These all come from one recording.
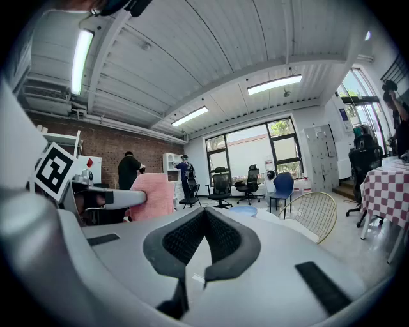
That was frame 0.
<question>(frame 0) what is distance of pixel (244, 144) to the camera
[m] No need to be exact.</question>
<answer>Approximately 3.5 m</answer>
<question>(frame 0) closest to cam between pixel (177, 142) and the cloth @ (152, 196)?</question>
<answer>The cloth @ (152, 196)</answer>
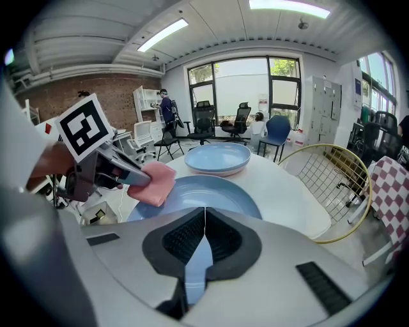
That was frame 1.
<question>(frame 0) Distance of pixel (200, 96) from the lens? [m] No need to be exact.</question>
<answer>Approximately 1.9 m</answer>
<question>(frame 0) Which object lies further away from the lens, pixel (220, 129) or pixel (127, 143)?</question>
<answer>Pixel (220, 129)</answer>
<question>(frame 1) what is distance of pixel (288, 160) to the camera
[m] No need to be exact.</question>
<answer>Approximately 1.6 m</answer>
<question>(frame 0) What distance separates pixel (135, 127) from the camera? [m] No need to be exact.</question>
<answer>Approximately 2.4 m</answer>
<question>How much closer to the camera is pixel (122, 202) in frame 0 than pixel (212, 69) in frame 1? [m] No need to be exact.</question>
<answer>2.3 m</answer>
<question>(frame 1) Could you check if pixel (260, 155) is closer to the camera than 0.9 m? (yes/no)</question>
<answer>No</answer>
